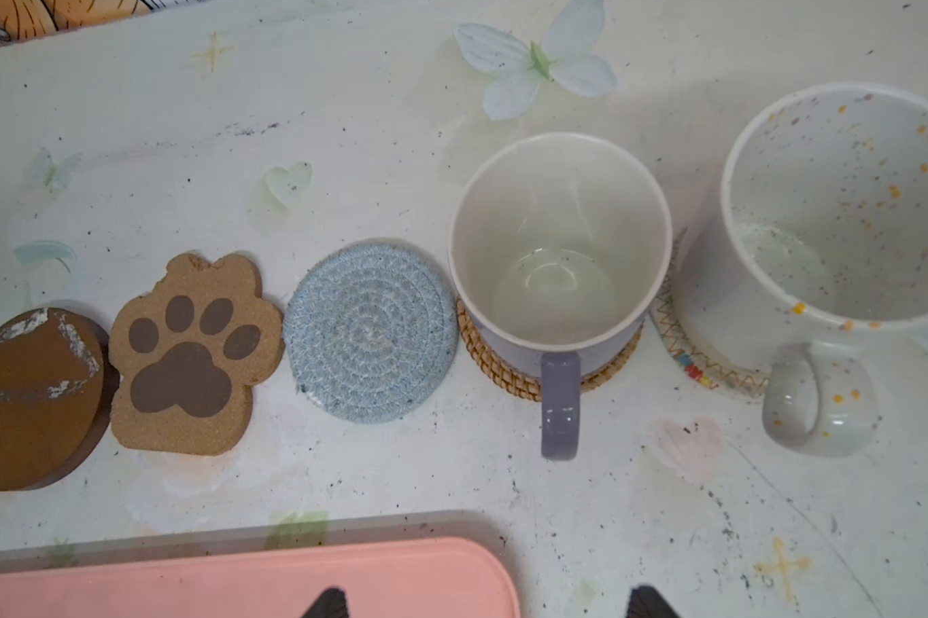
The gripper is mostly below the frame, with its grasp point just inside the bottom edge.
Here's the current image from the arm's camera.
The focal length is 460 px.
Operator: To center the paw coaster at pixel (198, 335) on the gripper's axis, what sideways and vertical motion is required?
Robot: left: 18.3 cm, down: 3.4 cm
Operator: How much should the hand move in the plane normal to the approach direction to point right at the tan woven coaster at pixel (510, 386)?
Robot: right: 1.1 cm, down: 4.5 cm
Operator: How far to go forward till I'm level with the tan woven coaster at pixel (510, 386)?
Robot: approx. 15.7 cm
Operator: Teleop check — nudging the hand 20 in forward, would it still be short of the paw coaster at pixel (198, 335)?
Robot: no
